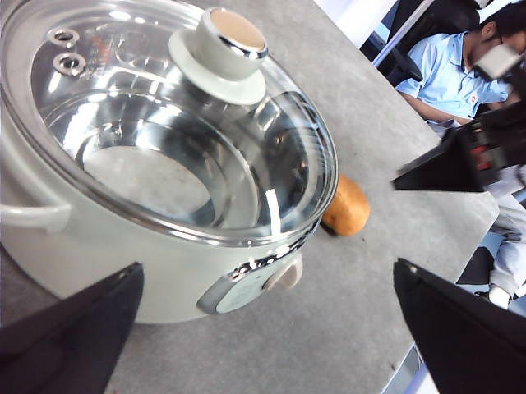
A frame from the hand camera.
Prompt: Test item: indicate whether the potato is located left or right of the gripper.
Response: right

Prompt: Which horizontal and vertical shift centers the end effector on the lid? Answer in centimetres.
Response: 9.9 centimeters left, 2.5 centimeters up

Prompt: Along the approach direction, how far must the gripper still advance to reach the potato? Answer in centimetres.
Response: 31.3 centimeters

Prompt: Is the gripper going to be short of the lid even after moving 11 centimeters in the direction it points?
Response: yes

